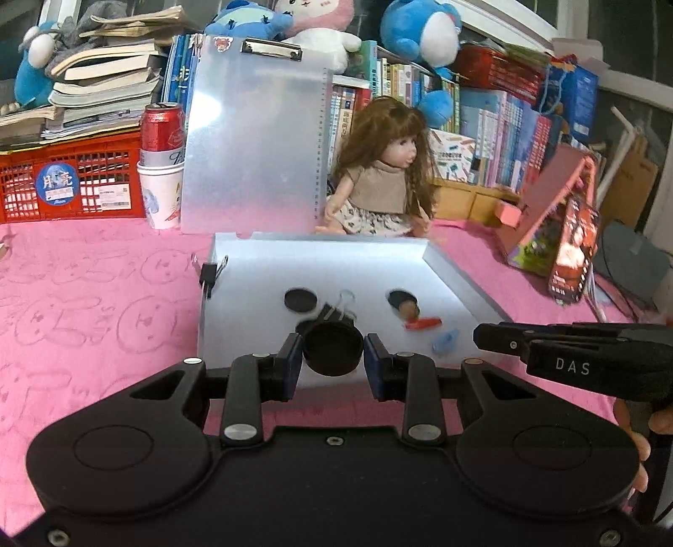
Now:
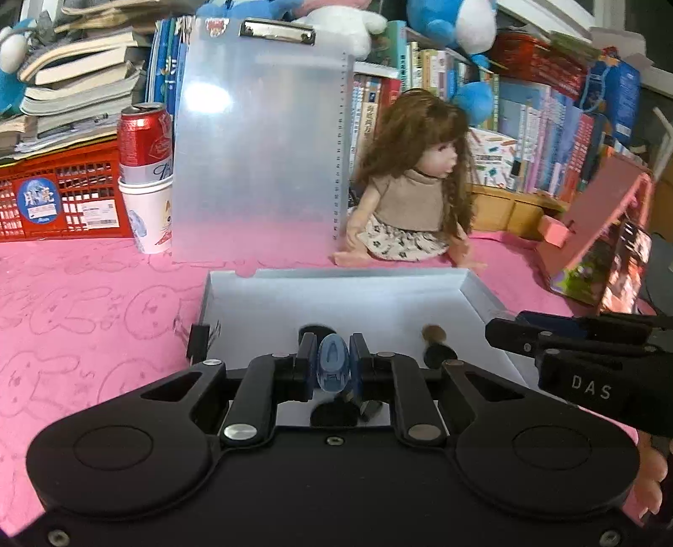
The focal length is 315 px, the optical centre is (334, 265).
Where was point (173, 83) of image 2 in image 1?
[186, 88]
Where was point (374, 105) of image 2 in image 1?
[350, 111]
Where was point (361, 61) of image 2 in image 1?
[339, 74]
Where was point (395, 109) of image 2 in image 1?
[365, 112]
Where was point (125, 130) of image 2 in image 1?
[149, 121]
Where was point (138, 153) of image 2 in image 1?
[158, 141]
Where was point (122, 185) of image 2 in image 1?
[141, 168]
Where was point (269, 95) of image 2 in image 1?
[263, 101]
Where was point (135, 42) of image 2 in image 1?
[156, 52]
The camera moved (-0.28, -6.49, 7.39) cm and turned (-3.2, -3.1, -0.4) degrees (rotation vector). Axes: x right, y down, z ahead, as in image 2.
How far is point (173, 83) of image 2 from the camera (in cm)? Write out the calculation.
Same point in image 1: (186, 88)
Lens distortion: too large to triangulate
Depth: about 30.4 cm
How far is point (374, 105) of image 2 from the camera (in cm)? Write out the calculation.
Same point in image 1: (350, 111)
Lens distortion: too large to triangulate
Depth: about 40.3 cm
